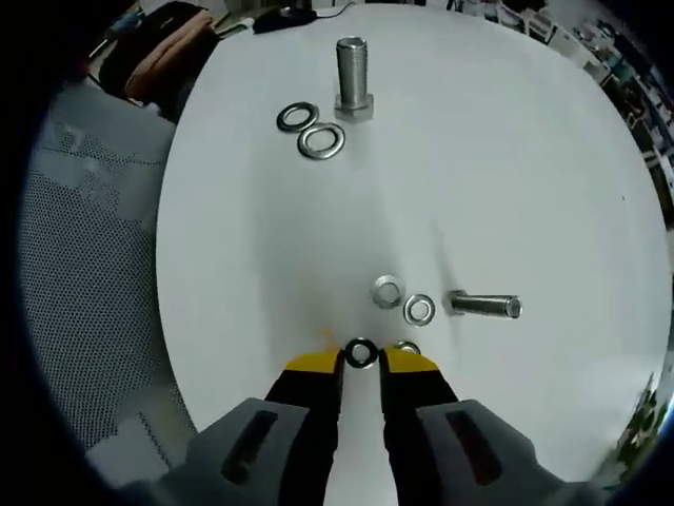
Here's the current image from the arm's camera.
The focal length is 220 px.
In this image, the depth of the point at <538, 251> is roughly 13.0 centimeters.
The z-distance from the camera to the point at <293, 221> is 14.2 centimeters.
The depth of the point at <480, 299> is 9.1 centimeters.
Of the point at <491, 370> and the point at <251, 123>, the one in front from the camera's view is the point at <491, 370>.
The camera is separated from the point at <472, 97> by 16.0 centimeters.
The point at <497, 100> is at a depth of 15.9 centimeters.
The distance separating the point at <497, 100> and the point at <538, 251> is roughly 16.5 centimeters.
